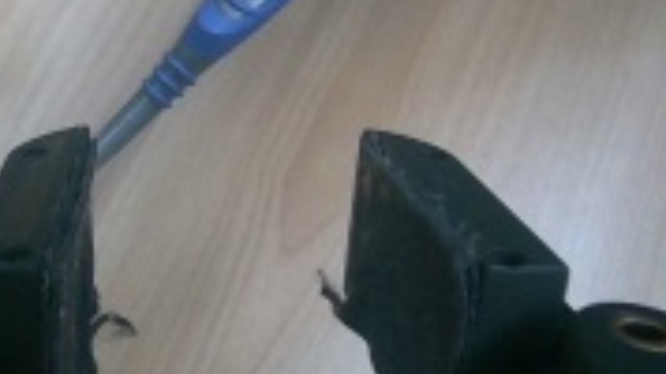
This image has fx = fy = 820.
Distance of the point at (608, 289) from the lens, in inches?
Maybe 10.5 inches.
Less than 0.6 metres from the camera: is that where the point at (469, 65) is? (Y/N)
Y
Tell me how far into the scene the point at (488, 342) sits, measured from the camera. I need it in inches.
About 3.2 inches from the camera.
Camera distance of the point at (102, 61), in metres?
Its depth is about 0.256 metres.
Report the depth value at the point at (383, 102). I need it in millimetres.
About 275 millimetres.
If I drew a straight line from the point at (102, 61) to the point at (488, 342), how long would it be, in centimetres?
Close to 20.4 centimetres.
